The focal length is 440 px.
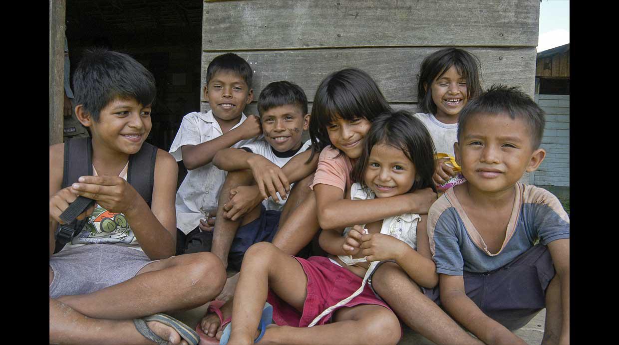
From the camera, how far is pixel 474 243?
163cm

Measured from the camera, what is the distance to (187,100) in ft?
25.3

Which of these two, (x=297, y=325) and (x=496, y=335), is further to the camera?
(x=297, y=325)

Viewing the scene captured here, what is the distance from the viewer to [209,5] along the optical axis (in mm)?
2883

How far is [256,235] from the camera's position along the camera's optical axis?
2342mm

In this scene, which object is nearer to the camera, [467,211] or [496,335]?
[496,335]

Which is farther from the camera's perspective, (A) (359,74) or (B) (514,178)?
(A) (359,74)

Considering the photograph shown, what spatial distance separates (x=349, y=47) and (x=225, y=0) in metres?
0.88

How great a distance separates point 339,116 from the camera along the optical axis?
2.04 meters

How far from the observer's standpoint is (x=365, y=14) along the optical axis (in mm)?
2656

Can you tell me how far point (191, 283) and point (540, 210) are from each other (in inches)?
49.9

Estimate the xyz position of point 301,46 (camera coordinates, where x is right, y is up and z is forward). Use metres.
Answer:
(-0.05, 0.79, 2.77)

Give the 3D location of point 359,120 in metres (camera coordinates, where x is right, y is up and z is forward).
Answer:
(0.23, 0.24, 2.05)

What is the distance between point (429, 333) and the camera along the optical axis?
1.53m

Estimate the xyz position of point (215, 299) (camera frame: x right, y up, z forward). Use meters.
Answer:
(-0.40, -0.54, 1.86)

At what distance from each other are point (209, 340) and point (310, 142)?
1.33 m

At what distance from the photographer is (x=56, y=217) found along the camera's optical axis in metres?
1.47

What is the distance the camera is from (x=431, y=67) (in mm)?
2408

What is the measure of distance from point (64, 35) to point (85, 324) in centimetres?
212

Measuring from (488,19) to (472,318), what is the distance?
1.75m

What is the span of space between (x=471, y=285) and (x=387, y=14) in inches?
66.5

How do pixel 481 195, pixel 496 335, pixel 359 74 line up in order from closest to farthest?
pixel 496 335
pixel 481 195
pixel 359 74

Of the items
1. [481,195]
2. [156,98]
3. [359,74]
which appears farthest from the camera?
[156,98]
